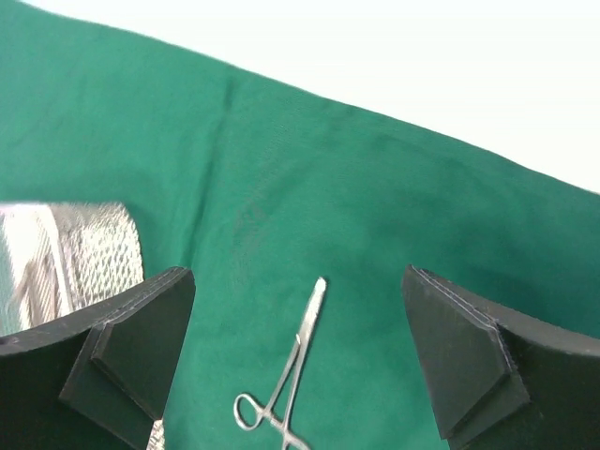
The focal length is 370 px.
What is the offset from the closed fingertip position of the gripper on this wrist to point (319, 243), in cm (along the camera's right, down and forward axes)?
(1.5, -0.8, 5.6)

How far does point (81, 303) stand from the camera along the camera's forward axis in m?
0.260

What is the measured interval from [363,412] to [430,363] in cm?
10.2

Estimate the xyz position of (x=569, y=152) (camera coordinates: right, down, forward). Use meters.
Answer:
(0.101, -0.027, 0.136)

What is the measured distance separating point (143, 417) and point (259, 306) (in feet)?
0.436

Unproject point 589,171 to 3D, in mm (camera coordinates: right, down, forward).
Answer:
(106, -19, 133)

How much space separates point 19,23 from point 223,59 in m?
0.316

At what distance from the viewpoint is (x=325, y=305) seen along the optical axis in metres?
0.208

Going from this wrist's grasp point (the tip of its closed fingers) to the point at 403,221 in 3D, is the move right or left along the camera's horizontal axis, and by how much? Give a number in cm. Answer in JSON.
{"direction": "right", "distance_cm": 5.3}

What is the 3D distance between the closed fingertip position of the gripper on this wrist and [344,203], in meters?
0.059

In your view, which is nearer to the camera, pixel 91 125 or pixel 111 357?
pixel 111 357

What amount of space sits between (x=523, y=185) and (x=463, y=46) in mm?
62

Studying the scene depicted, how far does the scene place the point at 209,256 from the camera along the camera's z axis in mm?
262

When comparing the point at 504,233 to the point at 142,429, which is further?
the point at 504,233

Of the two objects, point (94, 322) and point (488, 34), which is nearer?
point (94, 322)

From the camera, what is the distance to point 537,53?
0.138 meters

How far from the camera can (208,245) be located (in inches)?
10.24

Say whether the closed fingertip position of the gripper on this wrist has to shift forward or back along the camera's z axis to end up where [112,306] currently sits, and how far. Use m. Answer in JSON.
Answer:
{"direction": "back", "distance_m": 0.051}

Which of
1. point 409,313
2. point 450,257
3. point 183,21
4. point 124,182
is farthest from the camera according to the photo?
point 124,182

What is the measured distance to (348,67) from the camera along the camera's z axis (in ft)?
0.598

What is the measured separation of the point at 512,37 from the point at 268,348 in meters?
0.208

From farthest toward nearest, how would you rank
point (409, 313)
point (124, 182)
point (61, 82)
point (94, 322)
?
1. point (61, 82)
2. point (124, 182)
3. point (409, 313)
4. point (94, 322)

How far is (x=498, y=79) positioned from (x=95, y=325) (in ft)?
0.536

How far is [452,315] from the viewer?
0.102m

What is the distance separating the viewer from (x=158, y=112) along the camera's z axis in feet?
0.898

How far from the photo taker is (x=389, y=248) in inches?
7.16

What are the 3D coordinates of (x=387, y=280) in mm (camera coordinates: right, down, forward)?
(45, 29, 185)
